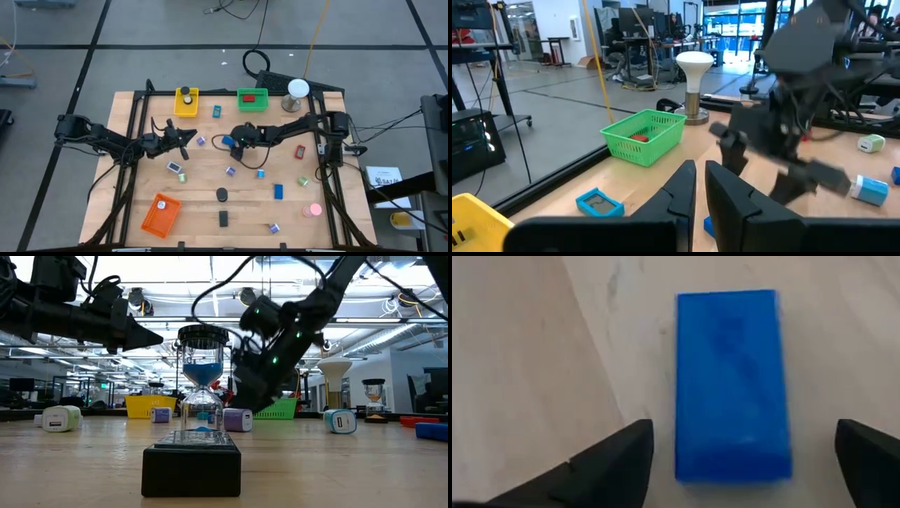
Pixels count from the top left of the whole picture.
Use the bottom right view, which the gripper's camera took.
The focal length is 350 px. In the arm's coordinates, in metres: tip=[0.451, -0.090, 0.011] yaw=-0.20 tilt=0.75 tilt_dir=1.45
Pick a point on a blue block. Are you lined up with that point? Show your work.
Blue block: at (730, 383)
Where the gripper would land if it went straight down: (745, 432)
Offset right in the image ≈ -0.004 m
Offset up in the image ≈ 0.014 m
Image right, in the arm's axes = (cos(yaw), sin(yaw)) = (cos(-0.20), sin(-0.20)) = (0.980, -0.199)
Image up, in the arm's axes = (-sin(yaw), cos(yaw)) = (0.199, 0.980)
Move = offset right × image right + offset up × image up = -0.004 × (0.980, -0.199) + 0.014 × (0.199, 0.980) = (-0.001, 0.015) m
Target = tip + move = (0.451, -0.090) + (-0.001, 0.015) = (0.450, -0.075) m
Length of the move = √((-0.001)² + 0.015²) = 0.015 m
Lined up (within 0.02 m)? 0.015 < 0.02, so yes
